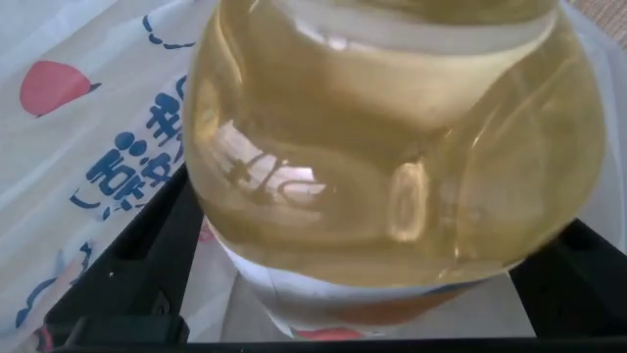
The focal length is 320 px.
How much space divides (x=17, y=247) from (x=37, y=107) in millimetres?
58

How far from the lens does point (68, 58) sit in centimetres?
13.2

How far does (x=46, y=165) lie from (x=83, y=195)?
19mm

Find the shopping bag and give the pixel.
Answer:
[87,146]

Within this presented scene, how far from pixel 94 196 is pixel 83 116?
0.036 metres

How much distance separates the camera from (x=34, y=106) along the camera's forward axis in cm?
13.1

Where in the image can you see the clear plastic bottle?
[392,146]

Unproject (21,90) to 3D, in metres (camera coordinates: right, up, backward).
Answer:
(-0.115, 0.032, -0.128)

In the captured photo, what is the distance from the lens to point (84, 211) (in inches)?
5.54

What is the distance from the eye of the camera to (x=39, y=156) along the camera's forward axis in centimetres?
13.5

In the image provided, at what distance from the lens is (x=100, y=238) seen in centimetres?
14.1

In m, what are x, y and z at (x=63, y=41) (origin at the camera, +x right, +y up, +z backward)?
(-0.099, 0.052, -0.129)

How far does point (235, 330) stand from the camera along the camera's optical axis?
0.142m

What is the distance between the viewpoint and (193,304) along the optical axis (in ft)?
0.475

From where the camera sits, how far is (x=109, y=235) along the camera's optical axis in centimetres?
14.3

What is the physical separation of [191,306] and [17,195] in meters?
0.084
